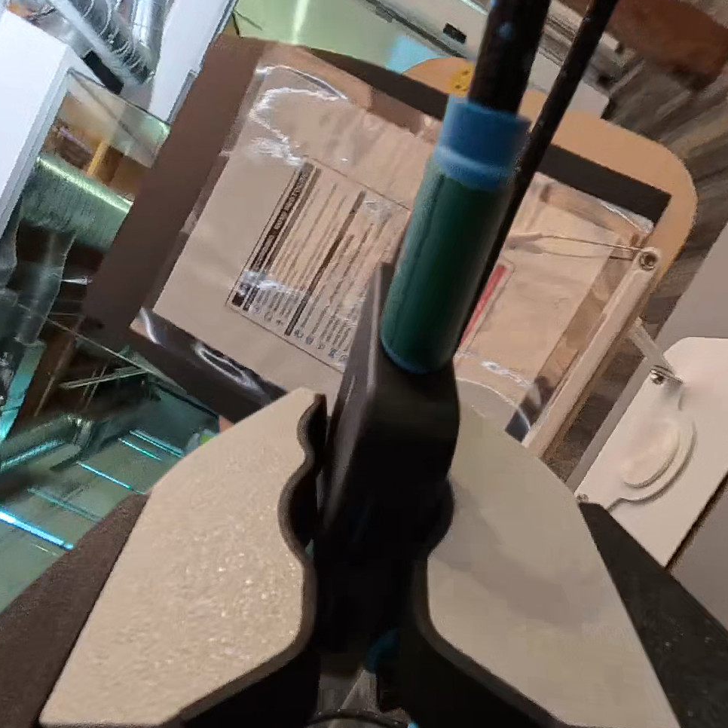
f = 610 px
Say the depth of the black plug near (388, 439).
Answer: 8.2cm
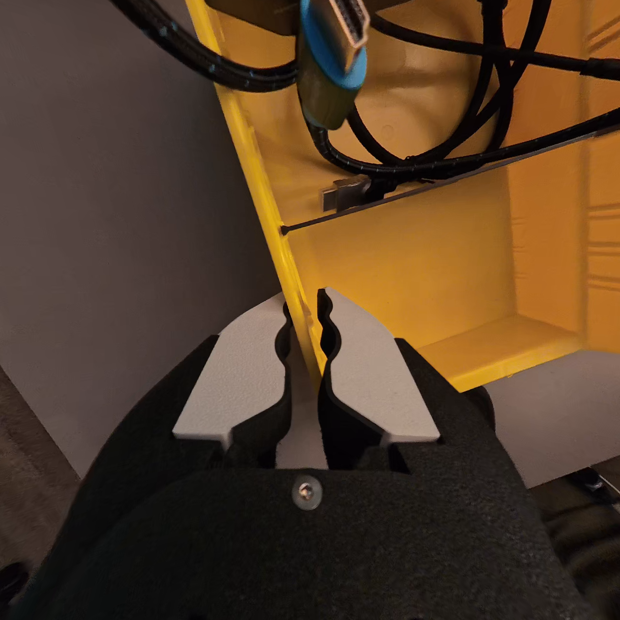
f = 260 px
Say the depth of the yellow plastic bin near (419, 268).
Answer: 21.5cm
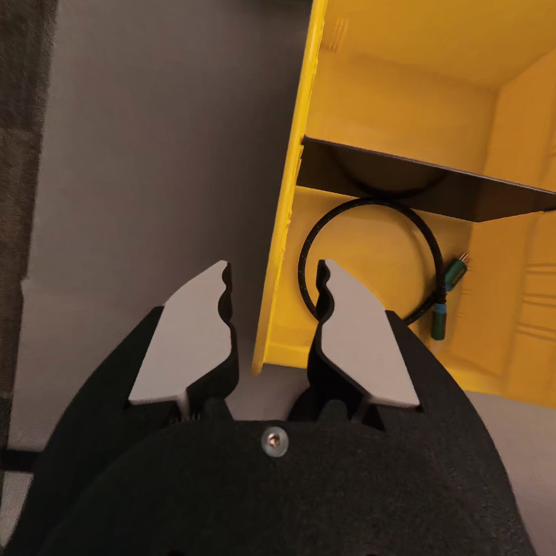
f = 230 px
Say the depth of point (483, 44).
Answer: 19.1cm
